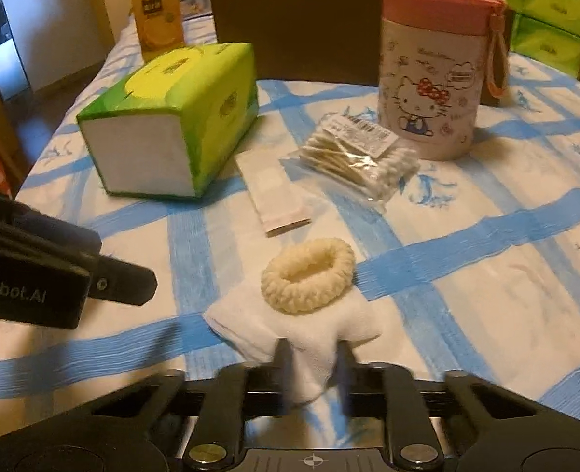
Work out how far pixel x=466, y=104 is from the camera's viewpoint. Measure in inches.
The distance from the camera to pixel x=466, y=104 is 9.4 in.
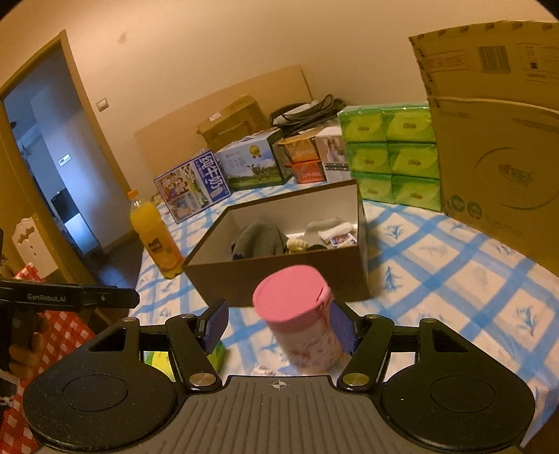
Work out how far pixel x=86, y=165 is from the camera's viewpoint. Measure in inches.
The distance from the camera to pixel x=86, y=165 is 92.5 in.
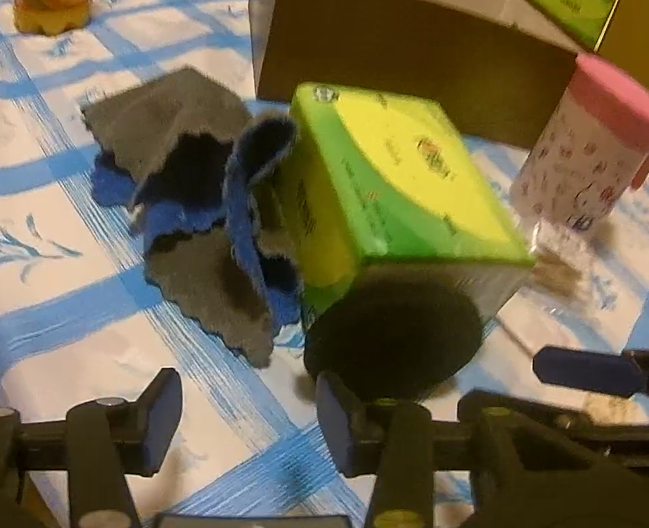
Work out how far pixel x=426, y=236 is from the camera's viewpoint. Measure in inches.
The distance from the camera to pixel x=426, y=236 is 8.3 in.
